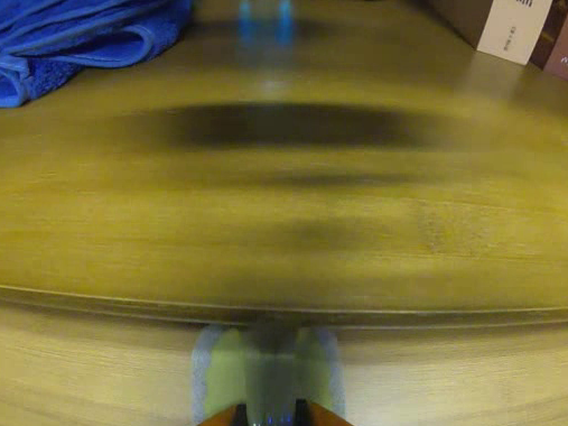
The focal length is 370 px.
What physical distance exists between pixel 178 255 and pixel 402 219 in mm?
60

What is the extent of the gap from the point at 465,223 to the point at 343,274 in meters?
0.04

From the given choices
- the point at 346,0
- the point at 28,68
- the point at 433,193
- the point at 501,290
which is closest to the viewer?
the point at 501,290

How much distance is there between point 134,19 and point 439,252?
161 mm

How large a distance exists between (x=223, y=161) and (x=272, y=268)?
43 mm

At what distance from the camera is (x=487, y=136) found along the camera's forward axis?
0.12 m

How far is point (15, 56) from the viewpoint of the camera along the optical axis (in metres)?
0.12

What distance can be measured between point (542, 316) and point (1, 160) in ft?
0.65

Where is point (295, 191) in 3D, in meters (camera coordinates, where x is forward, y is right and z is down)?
(0.101, 0.003, -0.007)

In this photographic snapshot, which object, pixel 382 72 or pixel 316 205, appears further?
pixel 382 72

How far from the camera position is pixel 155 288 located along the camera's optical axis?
0.266 ft

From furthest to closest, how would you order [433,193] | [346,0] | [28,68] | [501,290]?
[346,0] → [28,68] → [433,193] → [501,290]

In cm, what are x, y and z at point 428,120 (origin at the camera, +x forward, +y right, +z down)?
(12.8, 5.4, -4.1)

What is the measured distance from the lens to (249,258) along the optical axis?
0.09m

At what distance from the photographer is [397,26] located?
199 millimetres

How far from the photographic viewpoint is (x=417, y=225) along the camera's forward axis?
95mm

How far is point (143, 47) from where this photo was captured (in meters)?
0.14

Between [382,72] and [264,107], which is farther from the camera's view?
[382,72]

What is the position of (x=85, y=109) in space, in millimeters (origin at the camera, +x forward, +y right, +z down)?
(130, -79, -52)

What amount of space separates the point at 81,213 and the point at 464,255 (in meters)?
0.11

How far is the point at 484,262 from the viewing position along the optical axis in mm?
88

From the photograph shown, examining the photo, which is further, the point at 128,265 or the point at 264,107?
the point at 264,107

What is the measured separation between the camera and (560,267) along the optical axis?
0.287ft
